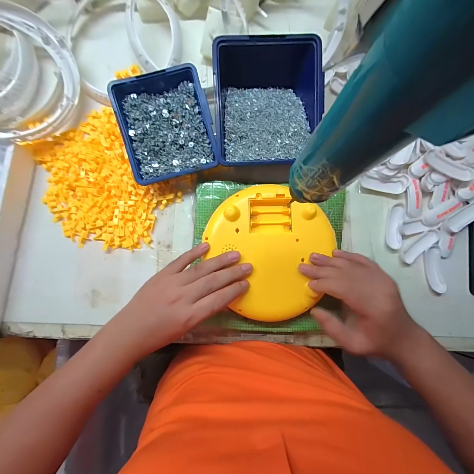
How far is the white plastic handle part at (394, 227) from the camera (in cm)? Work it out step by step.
Edges: (398, 204), (392, 250)
Real size ≈ 7.0 cm
Size in the image = √((398 − 392)² + (250 − 204)²) = 46 px
Focal length ≈ 230 px
Depth = focal length × real size ÷ size in the image = 230 × 7.0 ÷ 46 = 35.0 cm
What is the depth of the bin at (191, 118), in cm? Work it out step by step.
Edges: (149, 73), (176, 177)
Real size ≈ 15.4 cm
Size in the image = √((176 − 149)² + (177 − 73)²) = 107 px
Depth = focal length × real size ÷ size in the image = 230 × 15.4 ÷ 107 = 33.1 cm
